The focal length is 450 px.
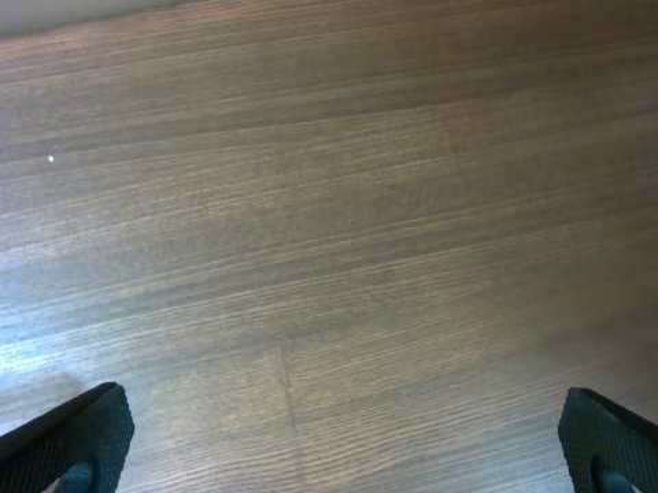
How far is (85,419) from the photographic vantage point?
0.08 metres

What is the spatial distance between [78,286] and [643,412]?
1.395 feet

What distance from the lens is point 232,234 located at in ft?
1.10

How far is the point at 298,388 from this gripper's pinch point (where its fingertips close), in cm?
23.2

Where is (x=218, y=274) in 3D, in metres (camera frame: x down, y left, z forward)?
(0.020, 0.080, 0.329)

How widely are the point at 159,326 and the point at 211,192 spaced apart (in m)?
0.10

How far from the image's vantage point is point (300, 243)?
0.34m

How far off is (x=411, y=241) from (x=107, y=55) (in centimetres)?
28.1

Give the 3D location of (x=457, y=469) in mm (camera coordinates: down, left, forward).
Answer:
(157, -91, 310)

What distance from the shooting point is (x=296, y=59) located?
1.186 feet

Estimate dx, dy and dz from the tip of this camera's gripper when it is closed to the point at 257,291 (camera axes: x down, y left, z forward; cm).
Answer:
(-0.2, 5.6, 23.3)

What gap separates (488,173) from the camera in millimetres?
351

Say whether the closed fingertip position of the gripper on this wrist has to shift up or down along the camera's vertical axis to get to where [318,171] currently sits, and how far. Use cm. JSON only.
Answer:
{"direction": "up", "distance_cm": 9.2}

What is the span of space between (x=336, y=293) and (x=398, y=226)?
70mm

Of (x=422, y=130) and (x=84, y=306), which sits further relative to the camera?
(x=422, y=130)

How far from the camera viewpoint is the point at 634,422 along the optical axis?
7.3 centimetres

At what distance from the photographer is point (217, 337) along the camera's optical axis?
32.0cm

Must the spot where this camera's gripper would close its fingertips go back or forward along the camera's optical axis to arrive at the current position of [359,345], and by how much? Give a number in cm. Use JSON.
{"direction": "forward", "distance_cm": 22.8}

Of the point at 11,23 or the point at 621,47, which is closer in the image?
the point at 11,23

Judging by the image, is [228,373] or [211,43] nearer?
[228,373]

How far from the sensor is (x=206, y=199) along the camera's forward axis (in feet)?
1.11

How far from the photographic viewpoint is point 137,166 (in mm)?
341

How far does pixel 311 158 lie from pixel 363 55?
0.10 m

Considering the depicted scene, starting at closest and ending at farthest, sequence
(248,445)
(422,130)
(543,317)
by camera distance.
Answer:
(248,445)
(543,317)
(422,130)

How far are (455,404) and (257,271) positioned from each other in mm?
174

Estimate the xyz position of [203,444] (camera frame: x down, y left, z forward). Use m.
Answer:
(0.136, 0.085, 0.307)

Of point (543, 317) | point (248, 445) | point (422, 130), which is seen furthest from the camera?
point (422, 130)
